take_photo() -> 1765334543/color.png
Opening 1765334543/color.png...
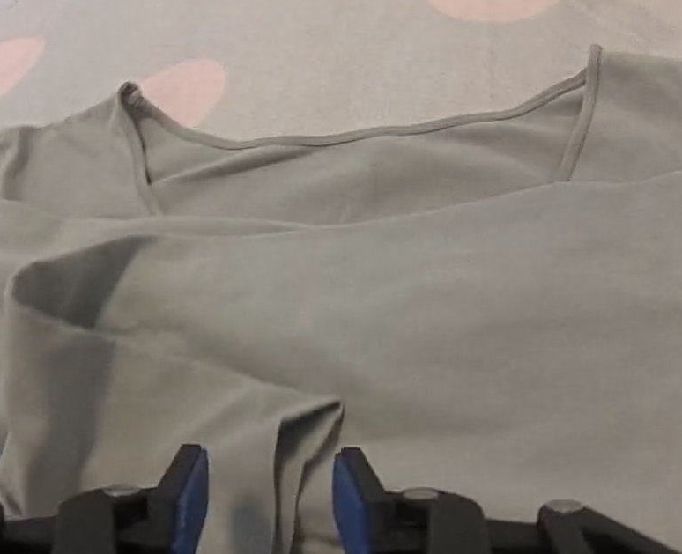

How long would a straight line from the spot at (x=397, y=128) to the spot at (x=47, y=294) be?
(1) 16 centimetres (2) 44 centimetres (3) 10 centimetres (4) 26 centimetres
1
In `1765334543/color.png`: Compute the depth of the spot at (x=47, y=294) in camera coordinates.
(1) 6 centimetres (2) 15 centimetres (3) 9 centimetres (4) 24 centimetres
4
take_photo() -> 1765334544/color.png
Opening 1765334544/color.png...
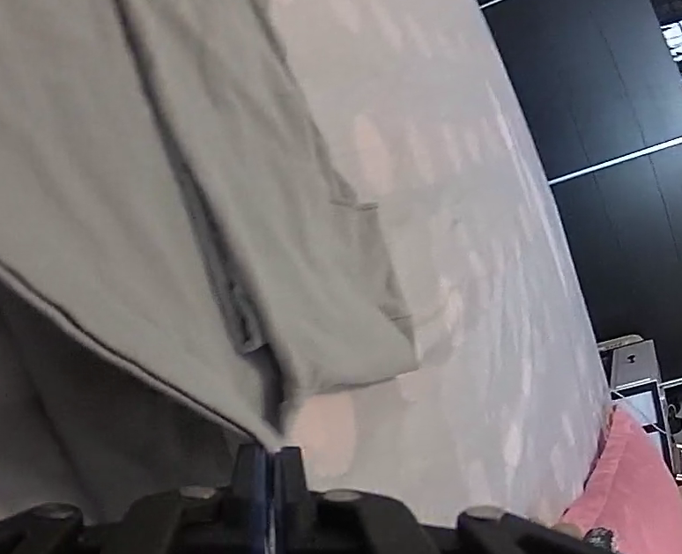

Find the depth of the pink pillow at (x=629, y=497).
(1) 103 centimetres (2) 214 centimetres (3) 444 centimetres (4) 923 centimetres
1
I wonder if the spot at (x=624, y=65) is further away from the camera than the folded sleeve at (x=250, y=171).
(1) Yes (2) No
1
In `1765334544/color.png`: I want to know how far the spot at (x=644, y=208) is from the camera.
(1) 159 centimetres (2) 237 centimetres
2
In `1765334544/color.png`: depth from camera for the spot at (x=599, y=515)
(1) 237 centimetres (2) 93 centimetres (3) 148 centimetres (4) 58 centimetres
2
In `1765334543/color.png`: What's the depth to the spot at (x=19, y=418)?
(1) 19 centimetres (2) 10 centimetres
1
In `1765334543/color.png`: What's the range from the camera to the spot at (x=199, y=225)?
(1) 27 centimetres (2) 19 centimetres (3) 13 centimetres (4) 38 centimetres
1
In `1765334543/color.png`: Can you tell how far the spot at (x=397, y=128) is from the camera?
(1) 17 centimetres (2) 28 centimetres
2
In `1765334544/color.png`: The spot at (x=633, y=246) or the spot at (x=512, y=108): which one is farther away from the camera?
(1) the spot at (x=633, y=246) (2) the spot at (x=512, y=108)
1
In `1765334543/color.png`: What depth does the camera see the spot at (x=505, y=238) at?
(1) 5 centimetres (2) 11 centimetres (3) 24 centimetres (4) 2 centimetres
3
